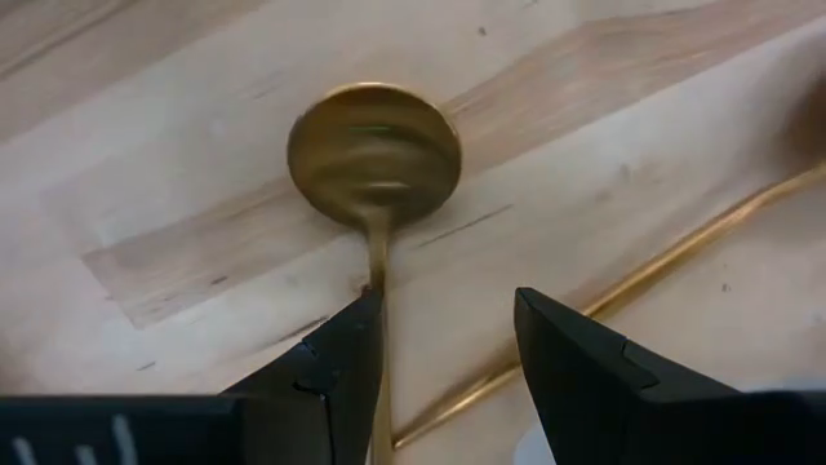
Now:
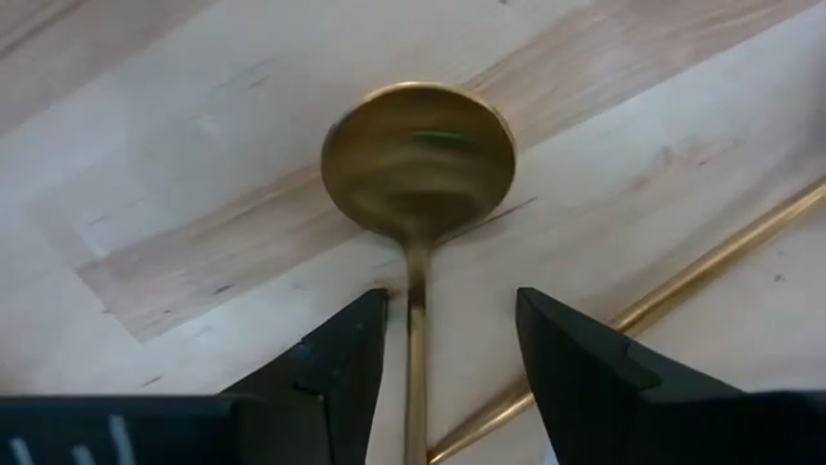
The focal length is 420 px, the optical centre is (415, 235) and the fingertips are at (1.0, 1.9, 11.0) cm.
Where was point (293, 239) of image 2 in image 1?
[283, 236]
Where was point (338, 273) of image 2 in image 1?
[323, 269]
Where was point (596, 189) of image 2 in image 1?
[562, 200]
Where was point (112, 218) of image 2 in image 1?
[121, 212]
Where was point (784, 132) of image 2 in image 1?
[724, 156]
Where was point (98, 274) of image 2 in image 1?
[103, 262]
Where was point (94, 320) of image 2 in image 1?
[97, 307]
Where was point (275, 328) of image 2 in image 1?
[266, 319]
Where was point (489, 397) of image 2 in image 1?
[449, 386]
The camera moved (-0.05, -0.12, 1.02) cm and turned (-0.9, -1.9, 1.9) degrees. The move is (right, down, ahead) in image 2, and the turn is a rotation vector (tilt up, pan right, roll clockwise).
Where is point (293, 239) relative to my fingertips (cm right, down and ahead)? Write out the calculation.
Same point in image 1: (283, 236)
Lens distortion: small
With the camera's turn undone = (283, 236) rotated by (0.9, 1.9, -1.9) degrees = (298, 234)
Shift in x = 298 − 293 = 5 px, too small to triangulate
Estimated depth ≈ 9.8 cm
Right of the camera = (x − centre x) × depth ÷ focal length = (293 − 415) × 9.8 ÷ 420 = -2.8 cm
Down from the camera = (y − centre y) × depth ÷ focal length = (239 − 235) × 9.8 ÷ 420 = 0.1 cm
From the fingertips = (right, down, depth) − fingertips = (-2.8, 0.1, 9.8) − (1.0, 1.9, 11.0) = (-3.8, -1.8, -1.2) cm
Would closing now pinch that exact spot? no
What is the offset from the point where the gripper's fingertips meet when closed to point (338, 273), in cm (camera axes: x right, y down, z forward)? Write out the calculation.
Same point in image 1: (323, 269)
Lens distortion: small
With the camera's turn undone = (323, 269) rotated by (0.9, 1.9, -1.9) degrees = (339, 265)
Shift in y = 265 − 273 = -8 px, too small to triangulate
Estimated depth ≈ 10.1 cm
Right of the camera = (x − centre x) × depth ÷ focal length = (338 − 415) × 10.1 ÷ 420 = -1.9 cm
Down from the camera = (y − centre y) × depth ÷ focal length = (273 − 235) × 10.1 ÷ 420 = 0.9 cm
From the fingertips = (right, down, depth) − fingertips = (-1.9, 0.9, 10.1) − (1.0, 1.9, 11.0) = (-2.9, -1.0, -0.9) cm
Would closing now pinch that exact spot? maybe
